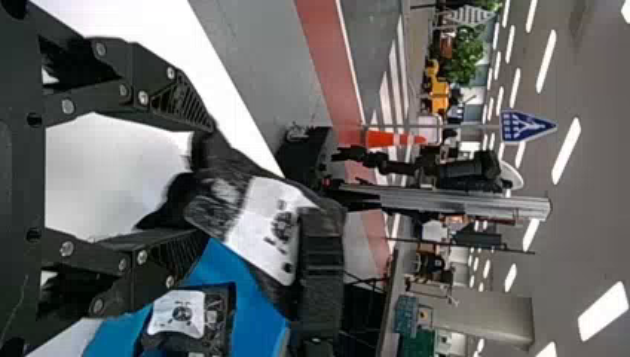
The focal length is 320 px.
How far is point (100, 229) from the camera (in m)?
0.33
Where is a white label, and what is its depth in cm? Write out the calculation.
Position in the image: (177, 316)
Edge pixels: (176, 330), (179, 290)
Apparent size = sqrt((179 - 176)^2 + (330 - 290)^2) = 40 px
Physical size: about 4.7 cm
Depth = focal length * physical size / apparent size = 320 * 4.7 / 40 = 37.6 cm
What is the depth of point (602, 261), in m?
3.64
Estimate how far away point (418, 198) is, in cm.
184.9
